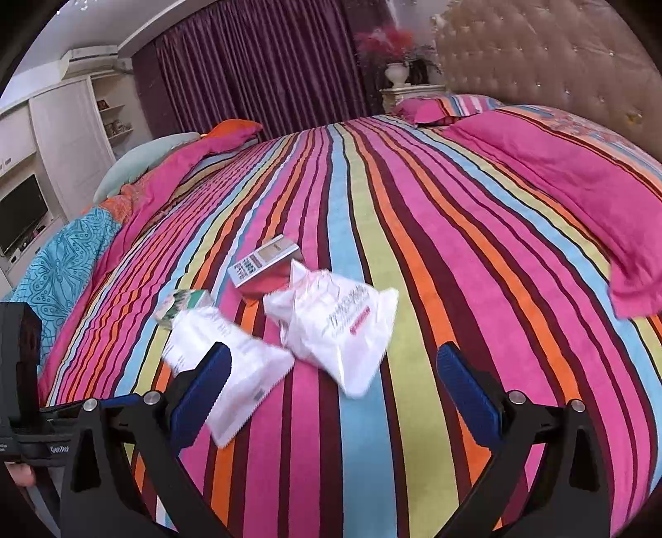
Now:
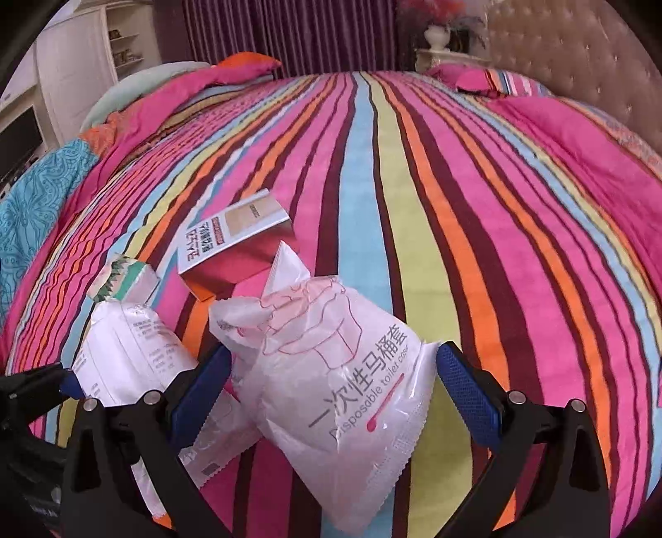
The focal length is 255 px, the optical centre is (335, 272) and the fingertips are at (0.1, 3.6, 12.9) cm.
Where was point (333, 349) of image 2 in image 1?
[326, 297]
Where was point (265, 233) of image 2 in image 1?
[286, 259]
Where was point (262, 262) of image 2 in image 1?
[283, 279]
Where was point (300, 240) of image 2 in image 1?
[307, 261]
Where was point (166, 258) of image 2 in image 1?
[216, 286]
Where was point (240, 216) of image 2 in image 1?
[268, 251]
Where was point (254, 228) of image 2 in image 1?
[279, 256]
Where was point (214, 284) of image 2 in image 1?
[257, 294]
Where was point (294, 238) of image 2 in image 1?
[303, 261]
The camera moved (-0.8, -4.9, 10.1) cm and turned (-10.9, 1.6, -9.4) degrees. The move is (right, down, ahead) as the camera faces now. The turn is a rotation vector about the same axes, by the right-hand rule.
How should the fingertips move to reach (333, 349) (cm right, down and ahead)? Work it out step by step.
In image 1: (326, 297)
Lens distortion: small
Corrected for the turn = (326, 297) rotated by (10.9, -1.6, 9.4) degrees = (319, 246)
Shift in y = 246 - 349 = -103 px
Pixels from centre = 246 - 272 = -26 px
Depth = (focal length × move down - pixels from centre × move ahead) / shift = (255 × (-4.9) - (-26) × 10.1) / (-103) = (-1249.5 - (-262.6)) / (-103) = -986.9 / (-103) = 9.6 cm
Right of the camera = (x - centre x) × depth / focal length = (333 - 335) × 9.6 / 255 = -0.1 cm
Down from the camera = (y - centre y) × depth / focal length = (349 - 272) × 9.6 / 255 = 2.9 cm
Offset = (right, down, depth) - fingertips = (-0.1, 2.9, 9.6) - (0.1, 3.6, 12.9) = (-0.2, -0.7, -3.3) cm
Would closing now pinch that exact spot? maybe
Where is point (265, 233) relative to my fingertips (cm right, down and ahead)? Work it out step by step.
In image 1: (286, 259)
Lens distortion: small
Corrected for the turn = (286, 259) rotated by (10.9, -1.6, 9.4) degrees = (284, 200)
Shift in y = 200 - 233 = -33 px
Pixels from centre = 200 - 272 = -72 px
Depth = (focal length × move down - pixels from centre × move ahead) / shift = (255 × (-4.9) - (-72) × 10.1) / (-33) = (-1249.5 - (-727.2)) / (-33) = -522.3 / (-33) = 15.8 cm
Right of the camera ≈ -4.5 cm
Down from the camera ≈ -2.5 cm
Offset = (right, down, depth) - fingertips = (-4.5, -2.5, 15.8) - (0.1, 3.6, 12.9) = (-4.6, -6.1, 2.9) cm
Would closing now pinch that exact spot? no
